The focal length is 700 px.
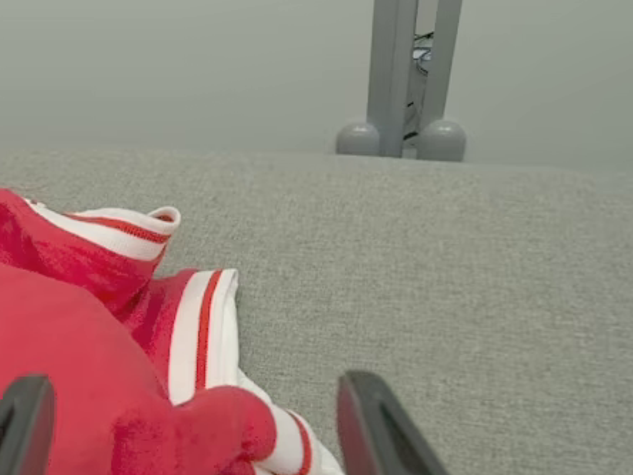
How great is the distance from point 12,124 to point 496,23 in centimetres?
45.6

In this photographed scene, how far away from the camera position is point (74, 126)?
686 mm

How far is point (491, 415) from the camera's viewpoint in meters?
0.225

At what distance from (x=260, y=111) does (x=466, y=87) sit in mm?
176

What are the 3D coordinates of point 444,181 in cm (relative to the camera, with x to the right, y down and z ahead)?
(5.9, -2.6, 36.2)

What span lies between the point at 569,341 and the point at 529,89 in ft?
1.366

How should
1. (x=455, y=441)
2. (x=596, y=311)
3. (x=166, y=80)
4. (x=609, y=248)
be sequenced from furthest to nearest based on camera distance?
1. (x=166, y=80)
2. (x=609, y=248)
3. (x=596, y=311)
4. (x=455, y=441)

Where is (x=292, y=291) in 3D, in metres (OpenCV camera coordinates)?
(-0.009, 0.021, 0.273)

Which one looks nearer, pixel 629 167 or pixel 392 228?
pixel 392 228

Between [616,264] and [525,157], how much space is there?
1.255ft

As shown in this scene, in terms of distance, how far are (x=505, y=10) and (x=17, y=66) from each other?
1.404ft

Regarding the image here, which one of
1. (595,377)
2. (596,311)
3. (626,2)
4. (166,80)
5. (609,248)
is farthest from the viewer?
(166,80)

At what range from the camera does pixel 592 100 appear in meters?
0.631

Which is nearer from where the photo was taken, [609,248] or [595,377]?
[595,377]

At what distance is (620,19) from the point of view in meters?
0.592

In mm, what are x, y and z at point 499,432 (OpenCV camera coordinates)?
(54, 59, 219)

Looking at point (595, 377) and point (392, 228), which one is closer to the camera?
point (595, 377)

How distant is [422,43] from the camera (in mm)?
624

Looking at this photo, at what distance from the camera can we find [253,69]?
2.088 ft

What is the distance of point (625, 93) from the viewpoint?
2.051 feet

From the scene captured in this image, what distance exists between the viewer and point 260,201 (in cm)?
33.3

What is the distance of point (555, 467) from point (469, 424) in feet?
0.085

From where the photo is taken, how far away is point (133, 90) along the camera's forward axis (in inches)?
26.00
